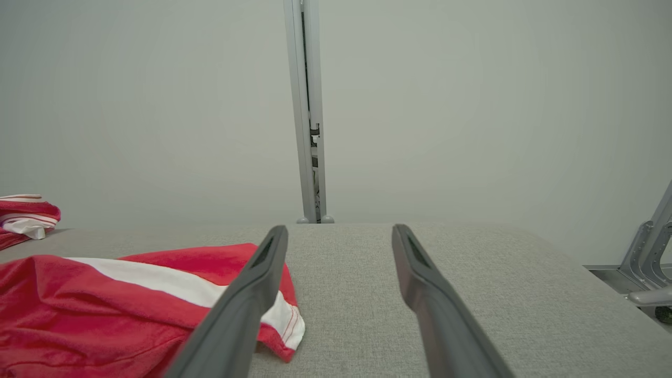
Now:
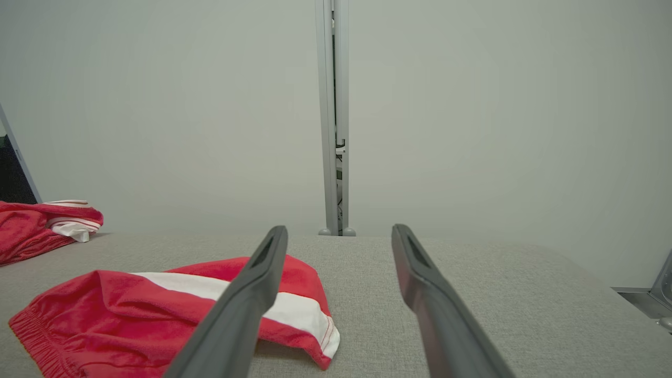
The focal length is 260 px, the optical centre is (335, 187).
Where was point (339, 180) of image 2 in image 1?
[315, 168]
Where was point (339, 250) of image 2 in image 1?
[312, 237]
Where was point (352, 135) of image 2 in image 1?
[327, 123]
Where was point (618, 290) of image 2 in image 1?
[590, 267]
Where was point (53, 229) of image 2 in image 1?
[4, 226]
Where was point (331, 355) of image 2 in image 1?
[294, 346]
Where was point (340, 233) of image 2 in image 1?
[318, 221]
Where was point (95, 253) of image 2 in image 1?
[49, 251]
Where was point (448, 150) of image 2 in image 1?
[424, 134]
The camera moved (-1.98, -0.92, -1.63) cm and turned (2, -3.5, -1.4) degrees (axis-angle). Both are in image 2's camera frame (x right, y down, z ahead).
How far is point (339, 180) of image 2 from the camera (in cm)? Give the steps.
Same point in image 1: (315, 168)
Lens distortion: small
Corrected for the turn = (315, 168) rotated by (-2, 3.5, 1.4) degrees = (331, 177)
Disparity in x = 331 - 339 = -8 px, too small to triangulate
Depth ≈ 71.2 cm
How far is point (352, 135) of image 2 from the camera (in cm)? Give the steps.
Same point in image 1: (327, 123)
Lens distortion: small
Corrected for the turn = (327, 123) rotated by (-2, 3.5, 1.4) degrees = (344, 133)
Disparity in x = 344 - 352 = -8 px, too small to triangulate
Depth ≈ 65.5 cm
